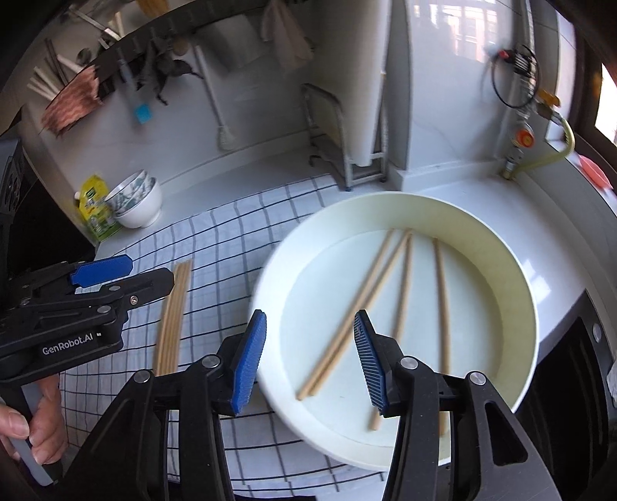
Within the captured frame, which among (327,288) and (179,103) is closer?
(327,288)

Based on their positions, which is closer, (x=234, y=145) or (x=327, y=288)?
(x=327, y=288)

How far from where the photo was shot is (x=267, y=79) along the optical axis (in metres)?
0.39

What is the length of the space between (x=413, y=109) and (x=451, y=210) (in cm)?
16.1

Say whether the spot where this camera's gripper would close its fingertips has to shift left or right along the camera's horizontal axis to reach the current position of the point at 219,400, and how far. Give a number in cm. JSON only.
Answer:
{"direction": "left", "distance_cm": 2.8}

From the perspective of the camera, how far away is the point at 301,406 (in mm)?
194

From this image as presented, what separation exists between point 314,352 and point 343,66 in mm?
375

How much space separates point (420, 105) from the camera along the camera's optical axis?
0.856ft

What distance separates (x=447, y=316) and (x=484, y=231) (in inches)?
4.34

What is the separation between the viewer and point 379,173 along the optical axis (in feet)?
1.29

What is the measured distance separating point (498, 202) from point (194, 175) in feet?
2.22

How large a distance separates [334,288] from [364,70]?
279 millimetres

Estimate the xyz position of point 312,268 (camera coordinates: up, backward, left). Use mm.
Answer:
(-7, -290, -4)

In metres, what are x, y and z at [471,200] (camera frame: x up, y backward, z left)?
(0.114, -0.351, -0.296)

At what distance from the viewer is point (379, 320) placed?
0.784ft

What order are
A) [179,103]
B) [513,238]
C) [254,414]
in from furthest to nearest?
[179,103], [513,238], [254,414]

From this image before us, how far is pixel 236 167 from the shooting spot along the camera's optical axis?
527mm

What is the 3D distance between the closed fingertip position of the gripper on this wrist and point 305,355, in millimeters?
116

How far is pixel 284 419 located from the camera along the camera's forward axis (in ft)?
0.48

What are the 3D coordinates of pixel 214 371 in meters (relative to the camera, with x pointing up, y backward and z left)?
(-0.037, -0.069, 0.032)

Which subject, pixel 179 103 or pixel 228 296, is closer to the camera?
pixel 228 296

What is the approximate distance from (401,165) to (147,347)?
19.86 inches

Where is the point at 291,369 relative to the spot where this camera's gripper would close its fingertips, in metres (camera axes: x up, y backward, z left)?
(-0.071, -0.094, 0.020)

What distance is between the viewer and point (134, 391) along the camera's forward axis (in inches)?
2.07

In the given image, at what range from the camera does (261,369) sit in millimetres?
176

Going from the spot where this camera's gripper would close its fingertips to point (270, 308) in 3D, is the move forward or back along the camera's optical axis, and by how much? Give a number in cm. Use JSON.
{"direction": "forward", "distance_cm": 10.7}

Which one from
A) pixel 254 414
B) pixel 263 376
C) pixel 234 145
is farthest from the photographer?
pixel 234 145
